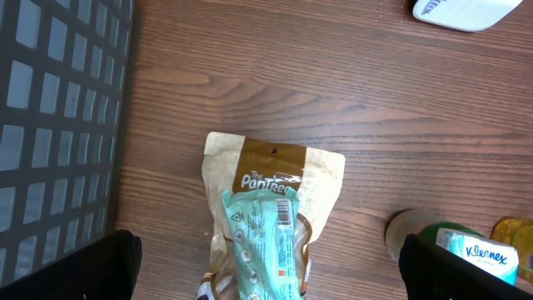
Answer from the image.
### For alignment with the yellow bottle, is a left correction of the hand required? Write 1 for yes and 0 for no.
0

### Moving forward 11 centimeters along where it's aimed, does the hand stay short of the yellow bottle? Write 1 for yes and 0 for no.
1

